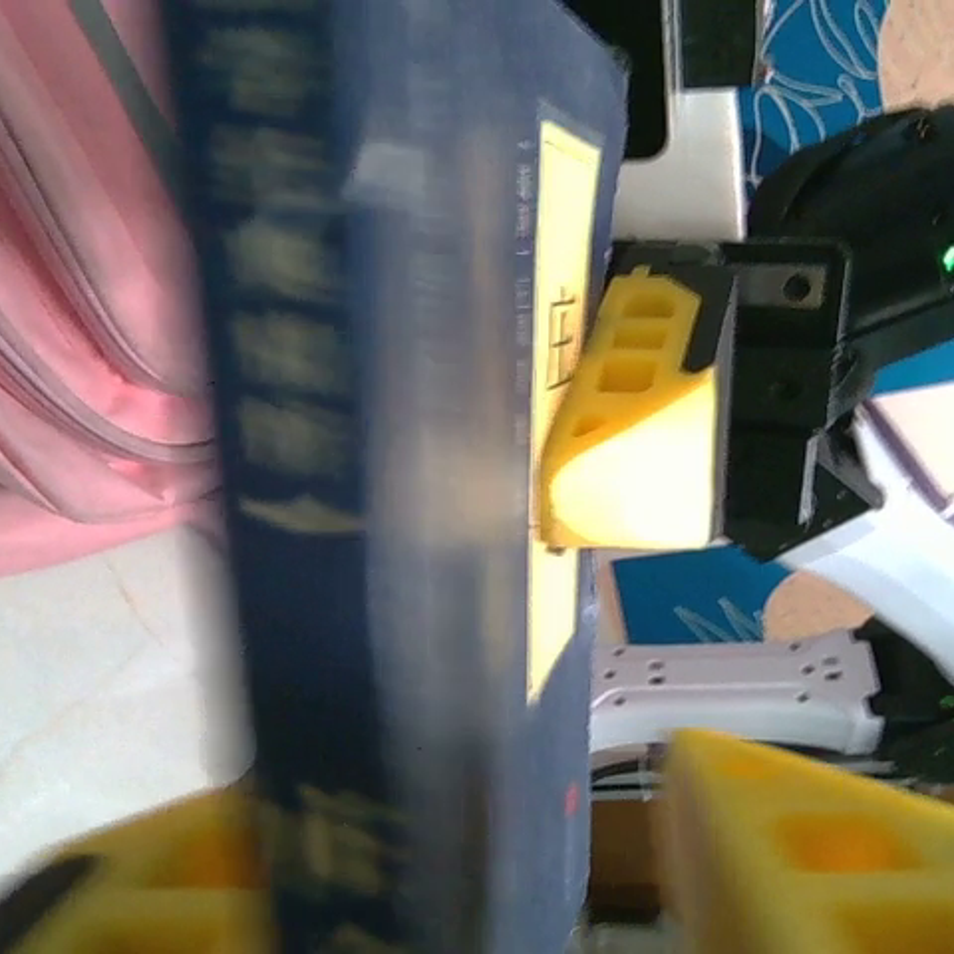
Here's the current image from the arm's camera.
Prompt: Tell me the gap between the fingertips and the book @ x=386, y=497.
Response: 0.051 meters

